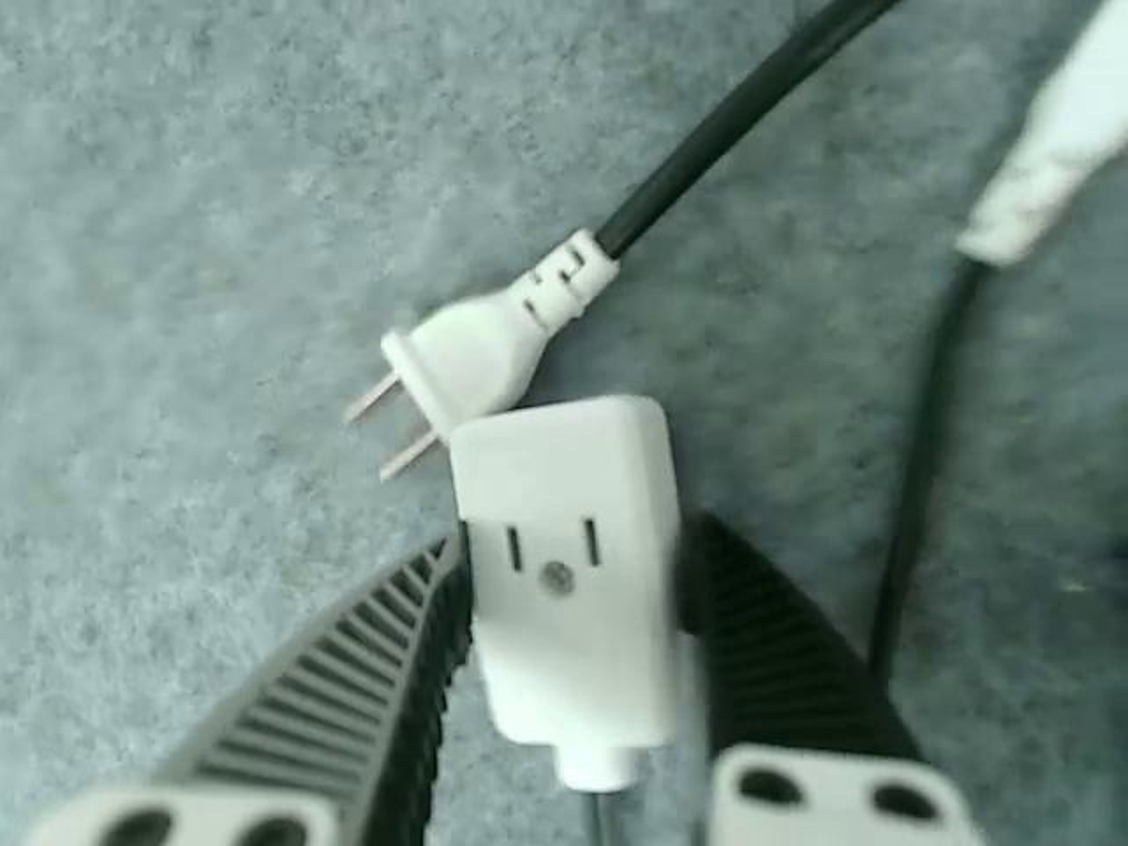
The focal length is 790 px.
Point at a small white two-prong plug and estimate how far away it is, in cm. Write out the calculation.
Pixel: (464, 365)
Edges: (459, 302), (516, 401)
Apparent span = √((516 - 459)² + (401 - 302)²) = 114 px
Real span ≈ 1.8 cm
Depth = focal length × real span / apparent span = 790 × 1.8 / 114 = 12.5 cm
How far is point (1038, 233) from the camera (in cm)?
10.5
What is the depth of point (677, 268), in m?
0.124
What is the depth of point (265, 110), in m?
0.154
